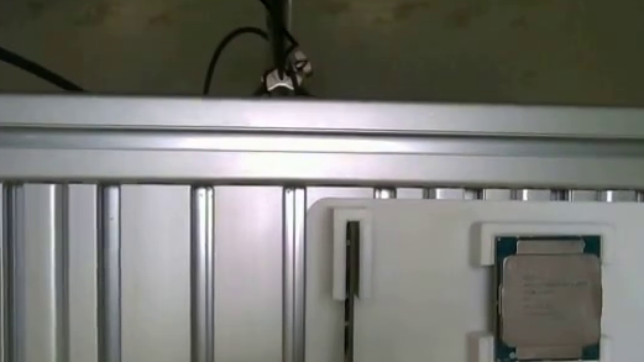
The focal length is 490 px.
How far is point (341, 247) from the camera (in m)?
0.18
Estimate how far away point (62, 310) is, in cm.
20.3
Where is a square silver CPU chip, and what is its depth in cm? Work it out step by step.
Pixel: (549, 284)
Edges: (548, 237), (548, 360)
Size in the image = 360 - 237 = 123 px
Real size ~ 5.0 cm
Depth = focal length * real size / size in the image = 490 * 5.0 / 123 = 19.9 cm
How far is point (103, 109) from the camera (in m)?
0.20
